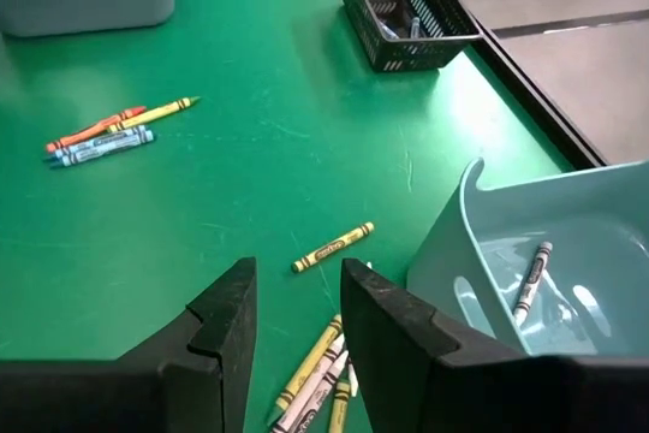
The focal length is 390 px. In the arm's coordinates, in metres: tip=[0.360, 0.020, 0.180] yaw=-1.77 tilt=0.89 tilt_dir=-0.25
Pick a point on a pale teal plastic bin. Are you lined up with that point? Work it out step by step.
Pale teal plastic bin: pixel (512, 277)
Spot straight below the gripper: (269, 376)
Gap right in the image ≈ 0.204 m
Gap up in the image ≈ 0.078 m
Image right, in the arm's axes = (cos(yaw), sin(yaw)) = (cos(-1.77), sin(-1.77)) = (-0.198, -0.980)
Image up, in the arm's axes = (-sin(yaw), cos(yaw)) = (0.980, -0.198)
Move = gap right × image right + gap up × image up = 0.204 × (-0.198, -0.980) + 0.078 × (0.980, -0.198) = (0.036, -0.215) m
Goal = tip + move = (0.360, 0.020) + (0.036, -0.215) = (0.396, -0.195) m
Length of the move = √(0.036² + (-0.215)²) = 0.218 m
Lined up (within 0.02 m)? 0.218 ≥ 0.02, so no
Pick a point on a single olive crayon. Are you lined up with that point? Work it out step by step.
Single olive crayon: pixel (334, 245)
Spot straight below the gripper: (269, 376)
Gap right in the image ≈ 0.053 m
Gap up in the image ≈ 0.098 m
Image right, in the arm's axes = (cos(yaw), sin(yaw)) = (cos(-1.77), sin(-1.77)) = (-0.198, -0.980)
Image up, in the arm's axes = (-sin(yaw), cos(yaw)) = (0.980, -0.198)
Move = gap right × image right + gap up × image up = 0.053 × (-0.198, -0.980) + 0.098 × (0.980, -0.198) = (0.086, -0.071) m
Goal = tip + move = (0.360, 0.020) + (0.086, -0.071) = (0.446, -0.051) m
Length of the move = √(0.086² + (-0.071)²) = 0.112 m
Lined up (within 0.02 m)? 0.112 ≥ 0.02, so no
